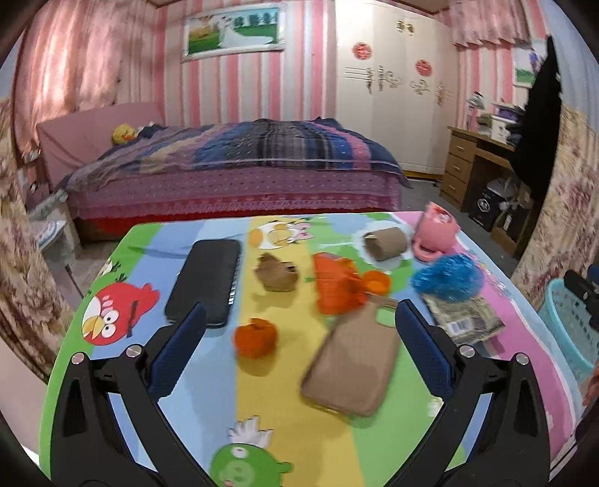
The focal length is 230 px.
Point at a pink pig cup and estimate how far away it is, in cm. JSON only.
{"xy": [436, 230], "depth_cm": 32.5}
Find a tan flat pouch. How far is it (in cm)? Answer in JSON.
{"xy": [354, 367], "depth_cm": 19.4}
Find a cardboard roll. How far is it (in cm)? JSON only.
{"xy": [386, 244], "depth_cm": 32.5}
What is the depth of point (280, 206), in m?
1.094
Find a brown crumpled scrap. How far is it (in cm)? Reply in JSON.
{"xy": [277, 276], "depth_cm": 26.9}
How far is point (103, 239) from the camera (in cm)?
122.4
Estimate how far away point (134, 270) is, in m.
0.300
